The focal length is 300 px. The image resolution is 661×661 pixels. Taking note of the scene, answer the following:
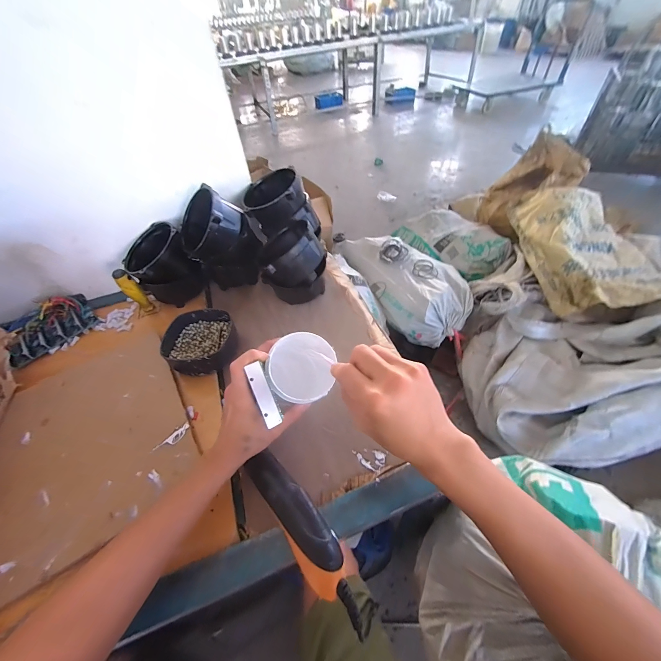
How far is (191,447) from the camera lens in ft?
1.408

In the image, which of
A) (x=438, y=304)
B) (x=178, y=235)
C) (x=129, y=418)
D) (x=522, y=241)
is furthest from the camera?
(x=522, y=241)

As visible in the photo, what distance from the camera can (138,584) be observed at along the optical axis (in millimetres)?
287

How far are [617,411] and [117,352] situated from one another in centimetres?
134.9

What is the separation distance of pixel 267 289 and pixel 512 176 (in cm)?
171.7

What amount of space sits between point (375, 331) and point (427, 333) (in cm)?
76.1

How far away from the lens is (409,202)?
2.606 meters

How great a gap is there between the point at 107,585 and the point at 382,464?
31.2cm

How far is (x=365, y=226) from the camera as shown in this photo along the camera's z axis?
8.020 ft

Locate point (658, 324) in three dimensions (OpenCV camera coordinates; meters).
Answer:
(1.131, -0.019, 1.025)

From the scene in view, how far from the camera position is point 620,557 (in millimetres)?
356

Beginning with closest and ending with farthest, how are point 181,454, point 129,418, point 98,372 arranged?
point 181,454
point 129,418
point 98,372

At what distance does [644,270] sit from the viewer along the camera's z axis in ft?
3.873

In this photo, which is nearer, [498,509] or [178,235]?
[498,509]

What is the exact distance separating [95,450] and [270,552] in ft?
1.006

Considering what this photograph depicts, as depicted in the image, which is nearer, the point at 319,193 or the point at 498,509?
the point at 498,509

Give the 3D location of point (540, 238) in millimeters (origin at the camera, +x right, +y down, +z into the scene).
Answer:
(891, -392, 1259)

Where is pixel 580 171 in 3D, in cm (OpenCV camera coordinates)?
(120.6, -76.7, 143.0)

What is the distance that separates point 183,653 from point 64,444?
791 millimetres

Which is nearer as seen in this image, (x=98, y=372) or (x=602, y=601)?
(x=602, y=601)

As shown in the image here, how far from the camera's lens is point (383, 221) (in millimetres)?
2426

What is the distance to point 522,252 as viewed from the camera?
1389mm

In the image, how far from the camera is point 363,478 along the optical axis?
402 mm
